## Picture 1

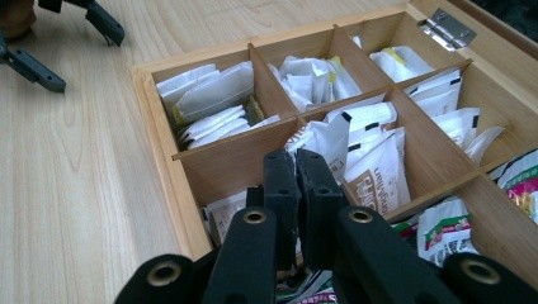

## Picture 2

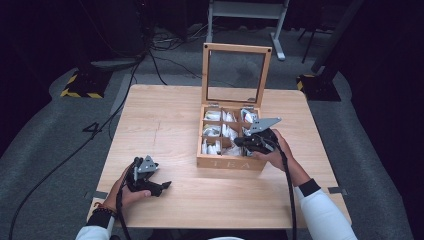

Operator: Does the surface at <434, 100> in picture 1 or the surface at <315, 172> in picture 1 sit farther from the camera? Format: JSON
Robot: {"result": "surface at <434, 100> in picture 1"}
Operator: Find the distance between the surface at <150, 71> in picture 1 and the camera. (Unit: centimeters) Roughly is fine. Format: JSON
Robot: {"result_cm": 17}
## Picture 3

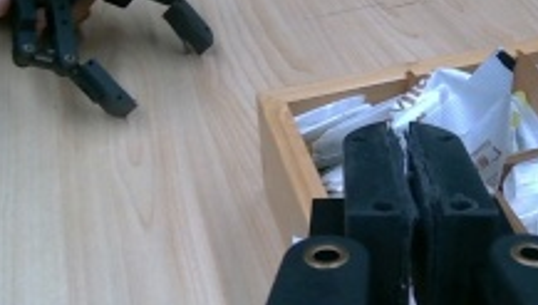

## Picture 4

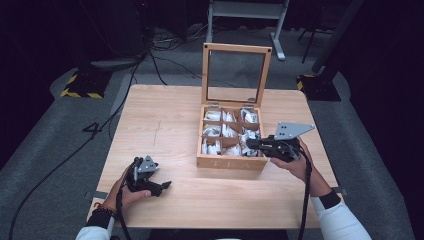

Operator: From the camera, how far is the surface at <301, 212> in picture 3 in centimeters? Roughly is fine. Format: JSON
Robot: {"result_cm": 23}
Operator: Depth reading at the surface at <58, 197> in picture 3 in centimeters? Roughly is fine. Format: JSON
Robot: {"result_cm": 33}
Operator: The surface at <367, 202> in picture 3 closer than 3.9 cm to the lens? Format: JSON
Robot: {"result": false}
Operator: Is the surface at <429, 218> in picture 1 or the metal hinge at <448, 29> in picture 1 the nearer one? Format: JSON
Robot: {"result": "surface at <429, 218> in picture 1"}
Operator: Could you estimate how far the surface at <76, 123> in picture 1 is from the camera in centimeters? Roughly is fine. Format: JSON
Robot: {"result_cm": 24}
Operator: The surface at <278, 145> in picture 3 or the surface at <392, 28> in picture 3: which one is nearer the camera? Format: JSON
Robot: {"result": "surface at <278, 145> in picture 3"}
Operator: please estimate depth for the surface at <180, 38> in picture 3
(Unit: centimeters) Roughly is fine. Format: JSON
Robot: {"result_cm": 43}
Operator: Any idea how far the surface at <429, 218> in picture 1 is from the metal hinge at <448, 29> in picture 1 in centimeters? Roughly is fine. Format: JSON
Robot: {"result_cm": 17}
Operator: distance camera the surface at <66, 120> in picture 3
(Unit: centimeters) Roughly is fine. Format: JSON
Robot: {"result_cm": 38}
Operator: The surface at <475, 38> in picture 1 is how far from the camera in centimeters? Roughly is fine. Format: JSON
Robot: {"result_cm": 20}
